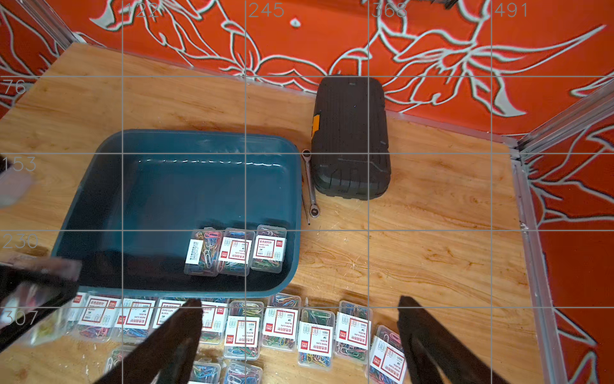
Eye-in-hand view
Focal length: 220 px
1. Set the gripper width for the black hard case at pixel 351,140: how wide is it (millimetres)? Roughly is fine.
142 mm, roughly.
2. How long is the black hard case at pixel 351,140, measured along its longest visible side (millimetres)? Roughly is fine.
Maybe 251 mm.
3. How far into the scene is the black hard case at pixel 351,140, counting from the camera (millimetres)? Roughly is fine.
401 mm.
